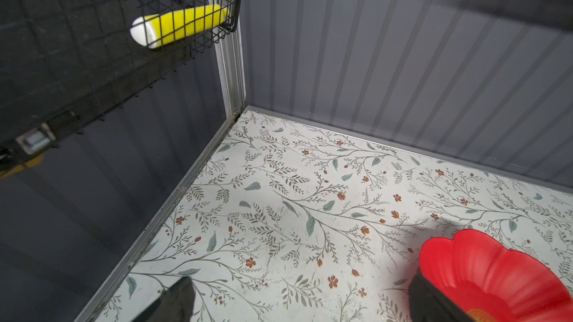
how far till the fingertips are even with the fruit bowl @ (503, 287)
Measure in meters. Something like 0.155 m.
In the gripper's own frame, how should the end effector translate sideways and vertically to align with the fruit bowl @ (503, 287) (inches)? The gripper should go 12.5 in to the right and 8.8 in down.
